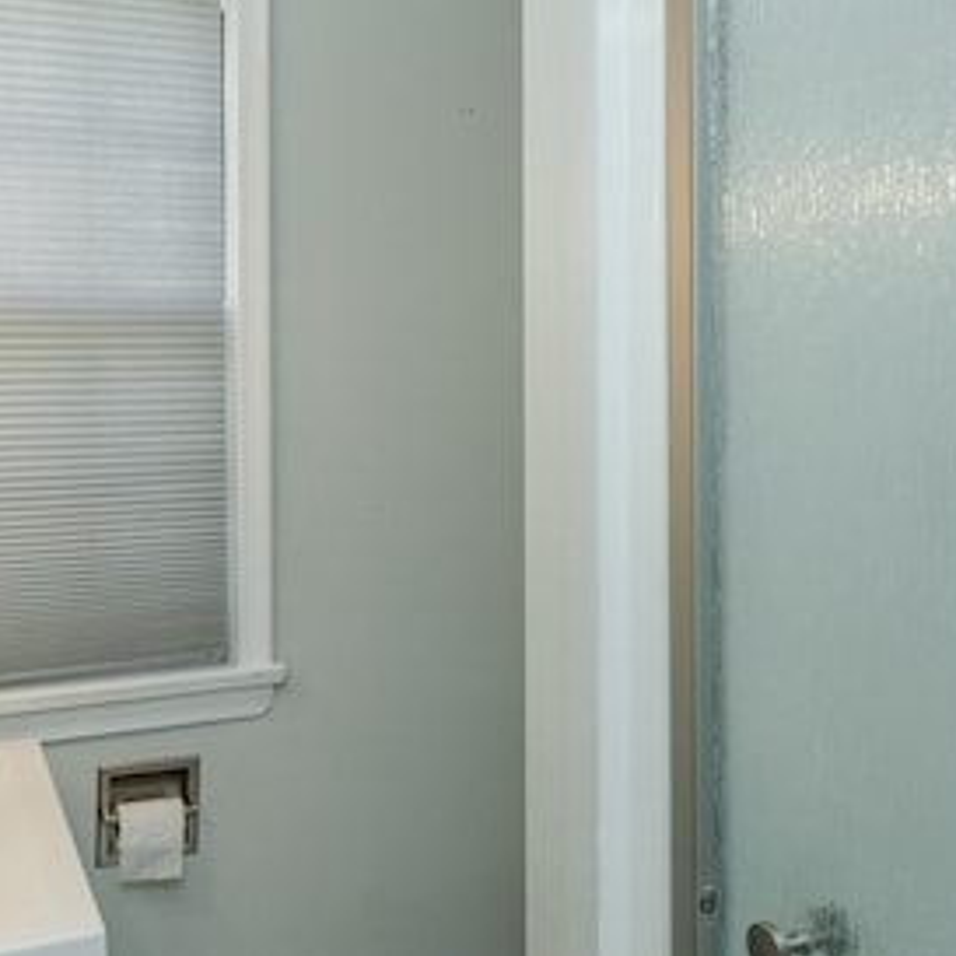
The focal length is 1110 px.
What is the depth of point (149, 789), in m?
1.736
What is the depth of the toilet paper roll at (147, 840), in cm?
169.5
